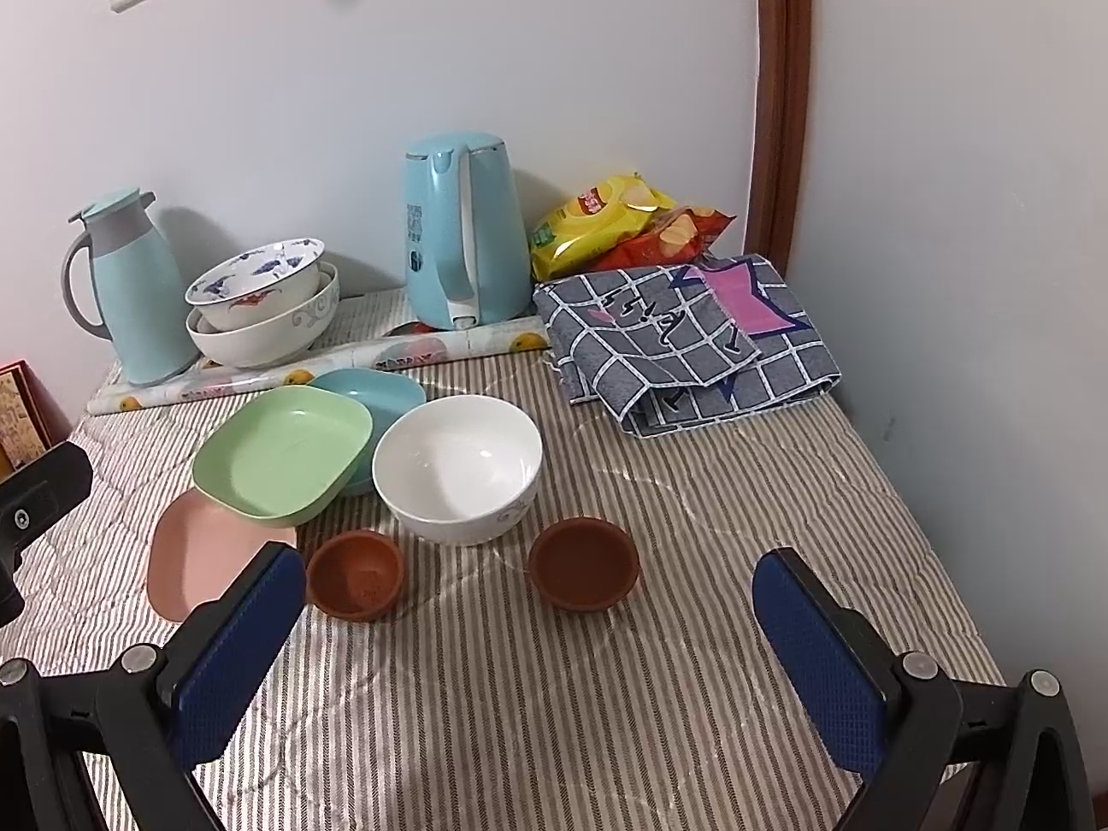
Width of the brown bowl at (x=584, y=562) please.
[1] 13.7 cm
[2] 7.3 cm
2
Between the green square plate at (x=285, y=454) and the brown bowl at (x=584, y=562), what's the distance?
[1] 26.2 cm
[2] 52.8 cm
1
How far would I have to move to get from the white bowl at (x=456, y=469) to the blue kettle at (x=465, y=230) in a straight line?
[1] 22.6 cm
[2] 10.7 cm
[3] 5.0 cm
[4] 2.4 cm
1
